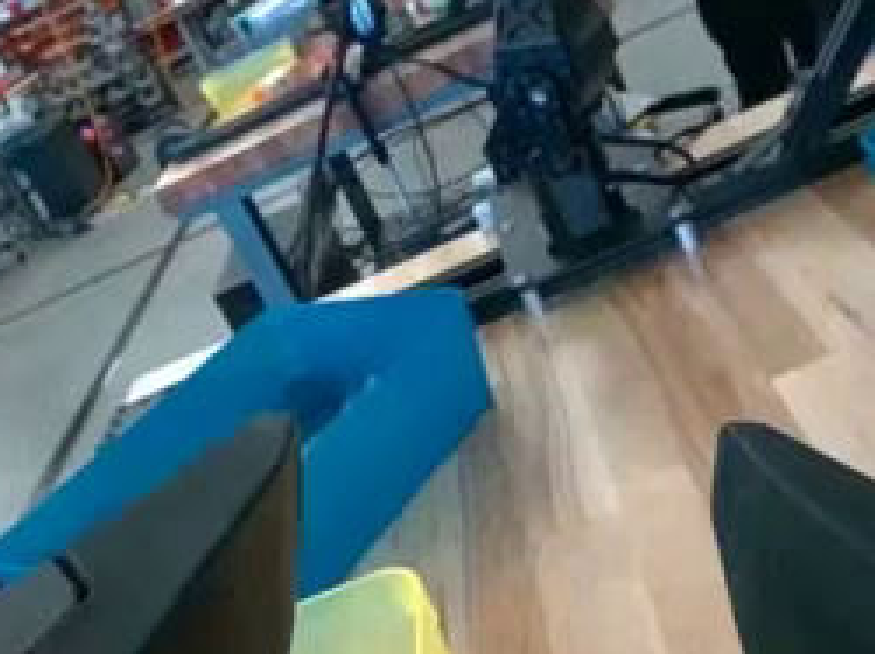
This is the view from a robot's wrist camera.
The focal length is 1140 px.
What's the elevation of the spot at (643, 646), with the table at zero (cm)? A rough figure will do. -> 0
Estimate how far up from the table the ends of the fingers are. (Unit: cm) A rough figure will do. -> 24
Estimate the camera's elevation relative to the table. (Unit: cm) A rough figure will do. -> 30
